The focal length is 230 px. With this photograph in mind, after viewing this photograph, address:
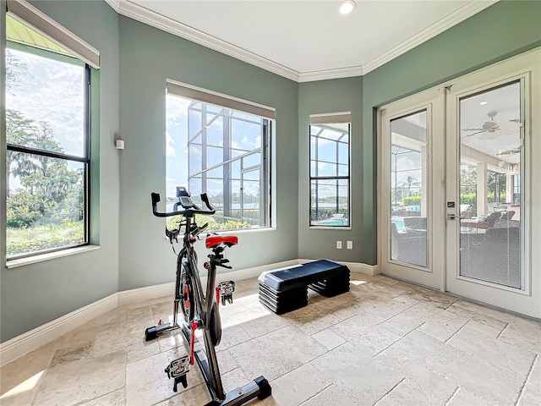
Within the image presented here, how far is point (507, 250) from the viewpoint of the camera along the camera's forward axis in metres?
2.23

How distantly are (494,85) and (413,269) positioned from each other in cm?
221

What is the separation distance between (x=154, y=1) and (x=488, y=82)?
3497 millimetres

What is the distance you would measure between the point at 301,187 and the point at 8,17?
130 inches

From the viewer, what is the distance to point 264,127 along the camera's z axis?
12.0 feet

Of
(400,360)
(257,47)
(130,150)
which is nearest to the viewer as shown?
(400,360)

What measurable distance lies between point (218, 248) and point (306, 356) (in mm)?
1032

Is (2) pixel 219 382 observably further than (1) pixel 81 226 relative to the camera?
No

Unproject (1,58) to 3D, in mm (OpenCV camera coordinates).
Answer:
(-1813, -970, 1525)

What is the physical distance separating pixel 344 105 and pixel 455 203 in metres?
2.00

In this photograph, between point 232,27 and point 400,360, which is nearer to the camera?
point 400,360

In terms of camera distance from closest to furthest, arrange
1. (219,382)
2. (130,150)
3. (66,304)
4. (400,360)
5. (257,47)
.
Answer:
(219,382)
(400,360)
(66,304)
(130,150)
(257,47)

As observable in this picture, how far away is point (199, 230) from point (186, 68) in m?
2.17

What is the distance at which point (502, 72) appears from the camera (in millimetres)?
2230

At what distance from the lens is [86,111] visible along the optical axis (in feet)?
7.17

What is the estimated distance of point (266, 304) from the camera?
92.8 inches

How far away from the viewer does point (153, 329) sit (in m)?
1.82

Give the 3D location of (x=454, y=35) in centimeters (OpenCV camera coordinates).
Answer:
(198, -181, 244)

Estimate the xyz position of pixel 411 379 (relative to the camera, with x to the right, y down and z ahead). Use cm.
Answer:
(87, 109, 140)

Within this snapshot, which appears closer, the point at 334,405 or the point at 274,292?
the point at 334,405

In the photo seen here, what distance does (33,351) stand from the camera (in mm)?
1652

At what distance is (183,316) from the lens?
1.82m

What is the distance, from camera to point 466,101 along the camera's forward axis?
8.24 ft
